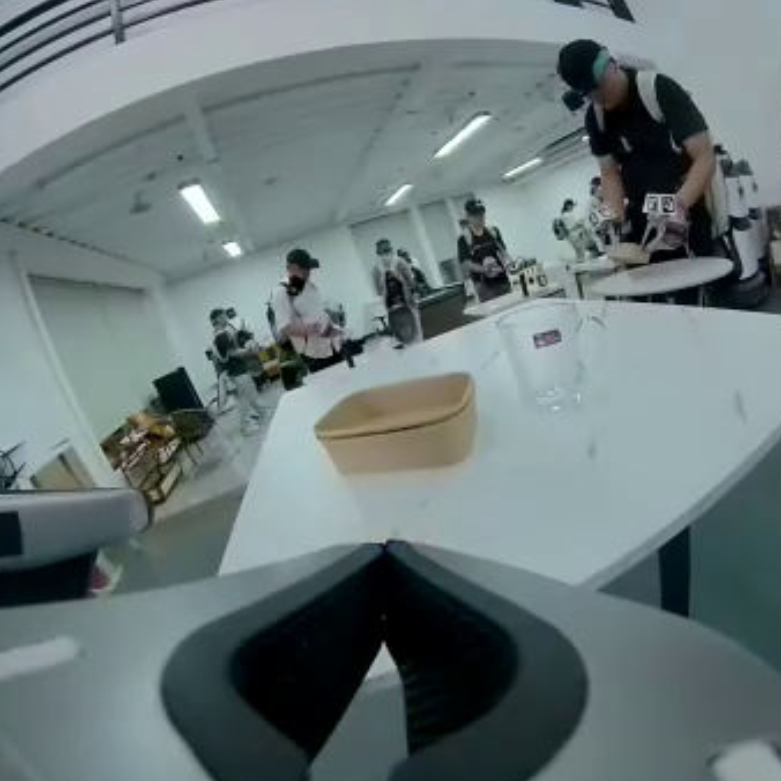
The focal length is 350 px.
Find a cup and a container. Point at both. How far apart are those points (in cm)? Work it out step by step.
Cup: pixel (544, 340), depth ≈ 30.5 cm
Container: pixel (380, 435), depth ≈ 32.4 cm
Offset in the image plane ≈ 17.5 cm
Depth offset = 32.4 - 30.5 = 1.9 cm
Straight-line distance = sqrt(offset in the image plane^2 + depth offset^2) = sqrt(17.5^2 + 1.9^2) = 17.6 cm
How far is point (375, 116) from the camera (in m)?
3.206
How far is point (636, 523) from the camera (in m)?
0.177
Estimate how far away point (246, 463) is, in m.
3.212
